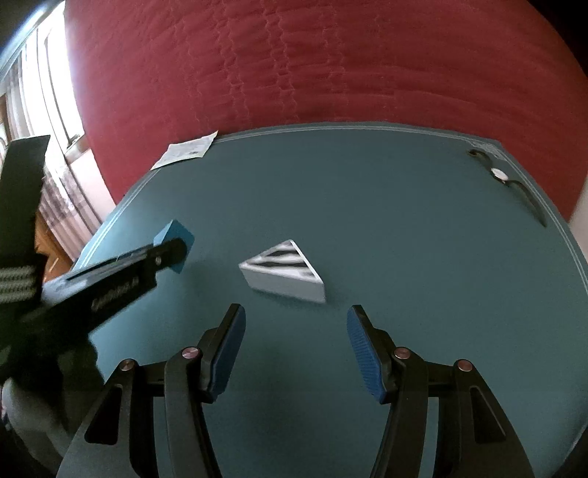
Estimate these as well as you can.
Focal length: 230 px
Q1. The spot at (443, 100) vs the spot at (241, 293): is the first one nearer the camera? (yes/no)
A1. No.

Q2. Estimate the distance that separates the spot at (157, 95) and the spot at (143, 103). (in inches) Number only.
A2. 2.1

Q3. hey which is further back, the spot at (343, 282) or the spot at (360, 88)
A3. spot at (360, 88)

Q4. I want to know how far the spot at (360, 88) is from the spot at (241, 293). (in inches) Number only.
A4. 15.7

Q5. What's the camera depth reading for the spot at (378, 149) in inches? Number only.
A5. 11.5

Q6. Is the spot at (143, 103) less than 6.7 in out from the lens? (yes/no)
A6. No.

